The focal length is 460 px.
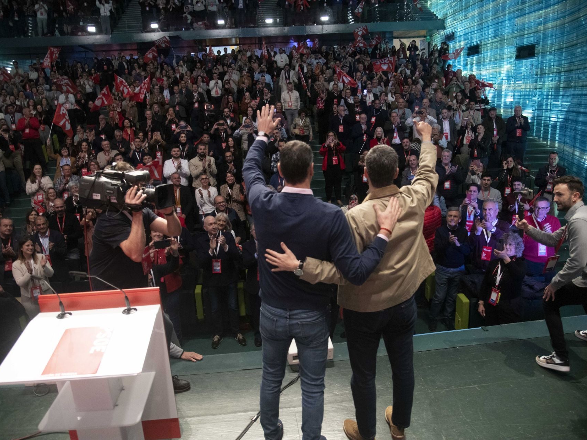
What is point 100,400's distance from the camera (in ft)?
6.35

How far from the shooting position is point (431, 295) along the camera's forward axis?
18.5 feet

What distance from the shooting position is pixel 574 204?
10.2ft

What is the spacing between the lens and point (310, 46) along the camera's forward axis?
18629 mm

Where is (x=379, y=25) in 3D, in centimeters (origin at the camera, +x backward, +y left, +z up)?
(-1700, -315, 710)

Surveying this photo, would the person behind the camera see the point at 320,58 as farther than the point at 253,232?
Yes

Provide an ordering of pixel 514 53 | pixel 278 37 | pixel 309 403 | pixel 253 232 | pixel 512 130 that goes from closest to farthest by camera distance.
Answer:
pixel 309 403 < pixel 253 232 < pixel 512 130 < pixel 514 53 < pixel 278 37

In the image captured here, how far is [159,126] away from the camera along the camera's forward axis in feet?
29.3

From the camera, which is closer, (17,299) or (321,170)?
(17,299)

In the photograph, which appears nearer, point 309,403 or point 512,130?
point 309,403

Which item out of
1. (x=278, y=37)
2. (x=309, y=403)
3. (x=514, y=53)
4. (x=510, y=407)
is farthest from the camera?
(x=278, y=37)

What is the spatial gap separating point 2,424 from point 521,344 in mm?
3530

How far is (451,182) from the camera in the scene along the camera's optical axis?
25.2 ft

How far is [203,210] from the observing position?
7.04 metres

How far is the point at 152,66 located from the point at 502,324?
36.8 ft

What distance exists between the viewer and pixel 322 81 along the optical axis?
11284mm

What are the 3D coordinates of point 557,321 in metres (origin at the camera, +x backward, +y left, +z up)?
(-3.17, -1.78, -0.69)

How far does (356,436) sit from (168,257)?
9.21ft

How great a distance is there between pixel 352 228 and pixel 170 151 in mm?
6886

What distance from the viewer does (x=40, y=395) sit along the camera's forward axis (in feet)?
9.76

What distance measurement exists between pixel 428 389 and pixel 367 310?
121 cm

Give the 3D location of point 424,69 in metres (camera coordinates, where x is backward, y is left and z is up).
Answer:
(-14.52, -4.09, 4.70)

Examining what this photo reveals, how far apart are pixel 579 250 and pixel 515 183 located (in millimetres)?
4815
